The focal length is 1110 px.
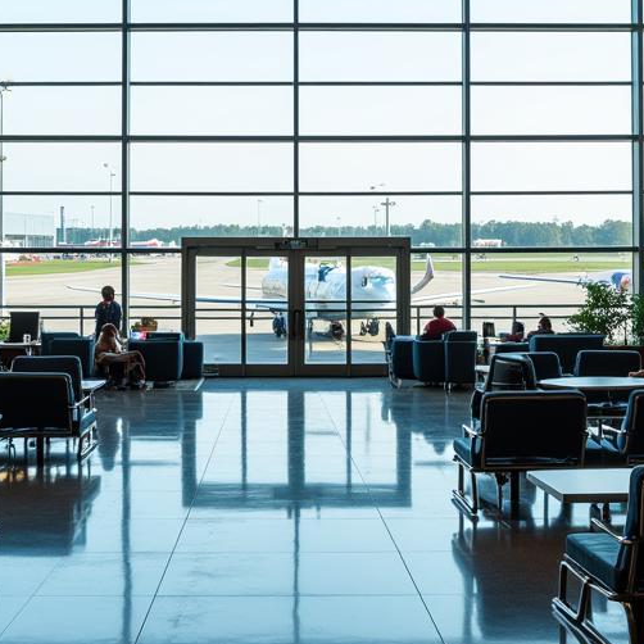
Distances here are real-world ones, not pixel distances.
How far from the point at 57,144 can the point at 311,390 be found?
5.43 m

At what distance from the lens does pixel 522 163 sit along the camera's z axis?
16.8m

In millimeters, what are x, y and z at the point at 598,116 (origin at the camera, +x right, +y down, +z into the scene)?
(4231, -3151, 16785)

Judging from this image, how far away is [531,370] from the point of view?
35.5ft

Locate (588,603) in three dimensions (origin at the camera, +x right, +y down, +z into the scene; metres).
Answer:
(1.22, 1.28, 5.32)

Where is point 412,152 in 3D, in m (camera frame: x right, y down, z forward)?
(1.39, -2.61, 16.82)

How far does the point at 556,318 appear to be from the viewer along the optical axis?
17155mm

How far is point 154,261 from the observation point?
16945mm

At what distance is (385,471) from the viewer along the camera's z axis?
31.1ft

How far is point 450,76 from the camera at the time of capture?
657 inches

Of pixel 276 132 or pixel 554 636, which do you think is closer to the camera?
pixel 554 636

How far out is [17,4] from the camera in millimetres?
16241

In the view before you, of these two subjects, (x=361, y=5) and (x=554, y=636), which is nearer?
(x=554, y=636)

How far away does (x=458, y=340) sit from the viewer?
15.3 meters

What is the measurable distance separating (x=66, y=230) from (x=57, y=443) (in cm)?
646

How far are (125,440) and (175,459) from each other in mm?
1249

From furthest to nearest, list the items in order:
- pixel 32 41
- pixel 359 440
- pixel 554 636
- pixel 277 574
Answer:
pixel 32 41
pixel 359 440
pixel 277 574
pixel 554 636

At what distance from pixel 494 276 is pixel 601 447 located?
8.81 m

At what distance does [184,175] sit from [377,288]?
3.44 metres

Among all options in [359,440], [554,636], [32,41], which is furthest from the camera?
[32,41]

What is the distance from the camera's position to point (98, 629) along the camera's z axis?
17.7 feet

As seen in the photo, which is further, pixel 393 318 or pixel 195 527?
pixel 393 318

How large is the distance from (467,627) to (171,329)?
12246mm
